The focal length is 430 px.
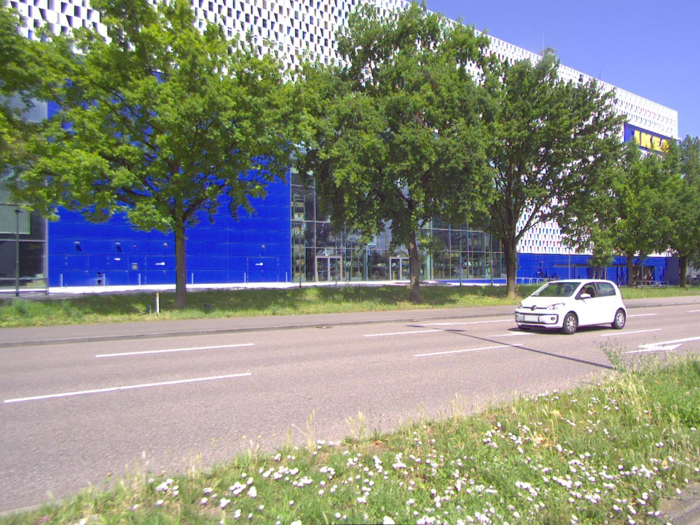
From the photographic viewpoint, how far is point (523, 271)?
52383 mm

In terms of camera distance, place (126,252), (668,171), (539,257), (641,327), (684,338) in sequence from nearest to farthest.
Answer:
(684,338) → (641,327) → (126,252) → (668,171) → (539,257)

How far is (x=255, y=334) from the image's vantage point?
39.3 feet

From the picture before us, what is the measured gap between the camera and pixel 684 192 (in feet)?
122

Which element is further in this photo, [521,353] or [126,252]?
[126,252]

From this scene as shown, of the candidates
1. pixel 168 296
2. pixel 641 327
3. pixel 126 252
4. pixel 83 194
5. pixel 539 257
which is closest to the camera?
pixel 641 327

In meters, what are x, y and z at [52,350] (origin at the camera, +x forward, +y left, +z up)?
(9.60, 6.37, -1.81)

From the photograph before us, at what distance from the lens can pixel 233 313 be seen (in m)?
16.7

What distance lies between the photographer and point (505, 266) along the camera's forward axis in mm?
27648

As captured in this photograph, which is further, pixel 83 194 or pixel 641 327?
pixel 83 194

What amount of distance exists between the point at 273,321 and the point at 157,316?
4.26 metres

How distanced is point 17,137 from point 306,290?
14064mm

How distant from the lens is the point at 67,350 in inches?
367

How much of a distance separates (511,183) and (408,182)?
1120cm

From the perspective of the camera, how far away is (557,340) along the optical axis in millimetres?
9515

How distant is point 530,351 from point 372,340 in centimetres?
357

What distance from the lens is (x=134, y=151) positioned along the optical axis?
1505 cm

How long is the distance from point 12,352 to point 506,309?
680 inches

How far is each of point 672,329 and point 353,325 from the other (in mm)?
9117

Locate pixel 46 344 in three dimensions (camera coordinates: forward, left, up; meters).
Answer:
(10.42, 7.05, -1.84)

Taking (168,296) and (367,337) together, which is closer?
(367,337)

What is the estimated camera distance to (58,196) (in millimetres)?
15091

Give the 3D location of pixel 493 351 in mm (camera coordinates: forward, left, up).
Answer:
(8216, -2798, -1656)
